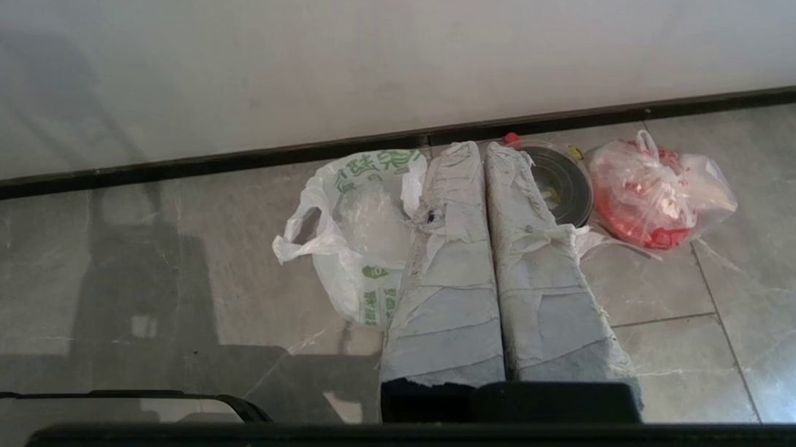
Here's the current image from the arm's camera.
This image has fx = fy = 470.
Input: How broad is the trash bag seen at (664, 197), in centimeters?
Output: Around 19.5 cm, I'd say.
